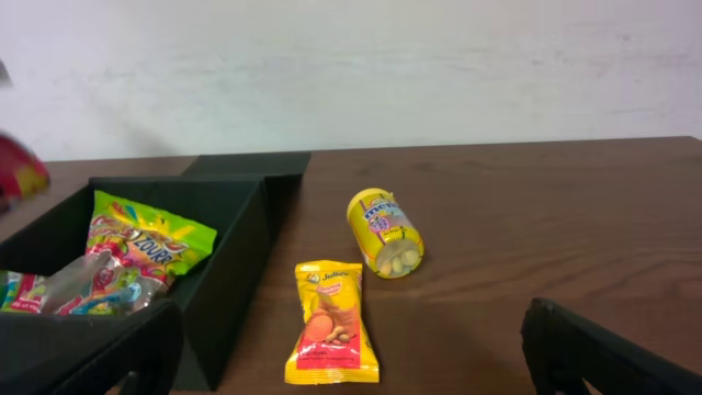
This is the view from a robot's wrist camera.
Query: Cropping in from just one edge, from which edge, bottom or top, would the yellow peanut-butter packet located at (332, 358) survive longer than the yellow canister?
Result: Top
Query: After turning the picture upside down, would the yellow peanut-butter packet located at (332, 358) end up nearer the top edge than the yellow canister?
Result: Yes
